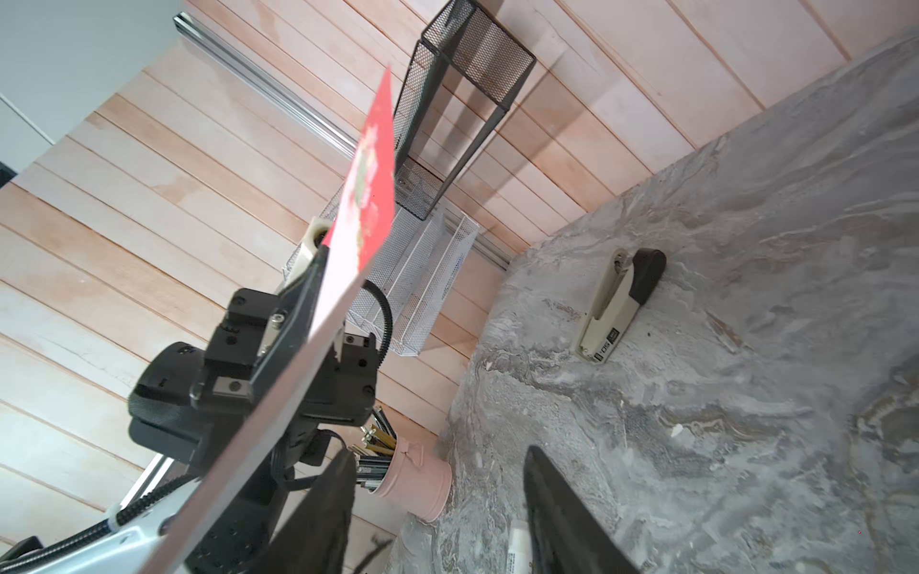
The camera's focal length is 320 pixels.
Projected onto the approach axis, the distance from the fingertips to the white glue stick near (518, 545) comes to twelve centimetres.
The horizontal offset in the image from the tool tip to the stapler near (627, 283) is twenty-four centimetres right.
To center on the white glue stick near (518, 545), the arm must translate right.
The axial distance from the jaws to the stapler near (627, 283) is twenty-eight centimetres.
